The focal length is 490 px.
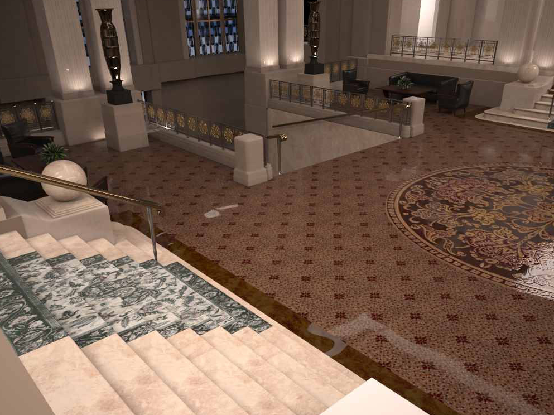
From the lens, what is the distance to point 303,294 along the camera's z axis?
5502 mm

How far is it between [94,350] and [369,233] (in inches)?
175

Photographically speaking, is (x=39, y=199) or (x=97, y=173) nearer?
(x=39, y=199)

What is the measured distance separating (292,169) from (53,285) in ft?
36.8

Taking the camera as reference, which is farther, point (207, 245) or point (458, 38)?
point (458, 38)

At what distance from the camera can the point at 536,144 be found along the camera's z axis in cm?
1099

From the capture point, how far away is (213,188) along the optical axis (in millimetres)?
8789

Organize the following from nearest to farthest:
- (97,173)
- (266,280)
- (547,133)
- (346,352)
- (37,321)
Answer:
(37,321) → (346,352) → (266,280) → (97,173) → (547,133)

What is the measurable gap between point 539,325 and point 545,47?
10.9 meters

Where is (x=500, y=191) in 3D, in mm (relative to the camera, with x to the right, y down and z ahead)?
(3790, -263, 8400)

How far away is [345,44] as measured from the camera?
61.0 ft

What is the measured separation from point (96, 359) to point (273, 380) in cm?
127

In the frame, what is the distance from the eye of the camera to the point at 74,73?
11556mm

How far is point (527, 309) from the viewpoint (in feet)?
16.9

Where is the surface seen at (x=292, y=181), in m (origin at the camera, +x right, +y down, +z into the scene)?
(0.28, -0.46, 9.04)

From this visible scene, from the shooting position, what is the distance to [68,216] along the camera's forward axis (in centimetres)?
565

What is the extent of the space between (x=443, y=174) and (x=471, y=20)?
13.7m

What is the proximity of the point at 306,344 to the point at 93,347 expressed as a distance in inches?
81.0

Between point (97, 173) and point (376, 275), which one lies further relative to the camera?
point (97, 173)

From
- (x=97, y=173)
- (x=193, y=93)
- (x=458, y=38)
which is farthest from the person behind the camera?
(x=193, y=93)

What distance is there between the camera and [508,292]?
5.47m

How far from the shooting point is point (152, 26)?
19.5 meters

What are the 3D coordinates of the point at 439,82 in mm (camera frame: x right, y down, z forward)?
(4989, -3802, 15564)
